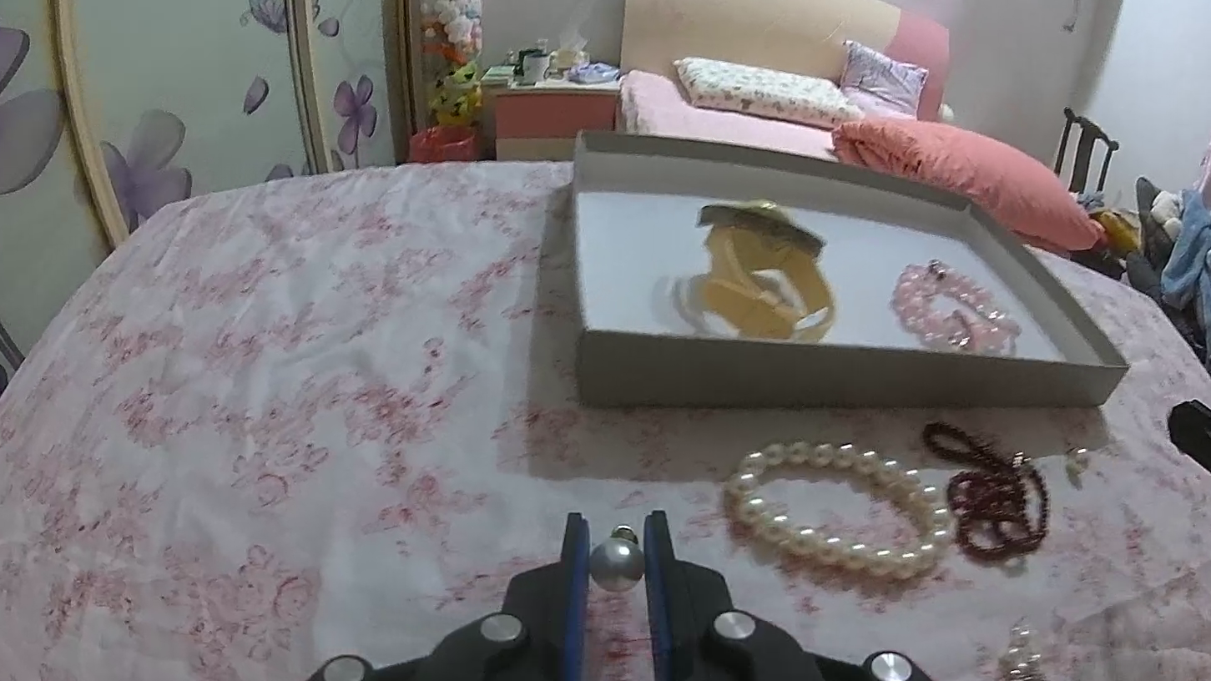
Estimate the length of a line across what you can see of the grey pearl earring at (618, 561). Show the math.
Actual size ~ 1.3 cm
Edge pixels: (602, 542), (637, 582)
Size in pixels = sqrt((637 - 602)**2 + (582 - 542)**2) = 53 px
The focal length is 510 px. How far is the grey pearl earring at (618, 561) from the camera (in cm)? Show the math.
Depth = focal length * actual size / size in pixels = 510 * 1.3 / 53 = 12.5 cm
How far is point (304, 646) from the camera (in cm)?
11.2
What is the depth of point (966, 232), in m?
0.331
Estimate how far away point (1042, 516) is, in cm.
15.9
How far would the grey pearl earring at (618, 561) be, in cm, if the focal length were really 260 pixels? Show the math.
Depth = focal length * actual size / size in pixels = 260 * 1.3 / 53 = 6.4 cm
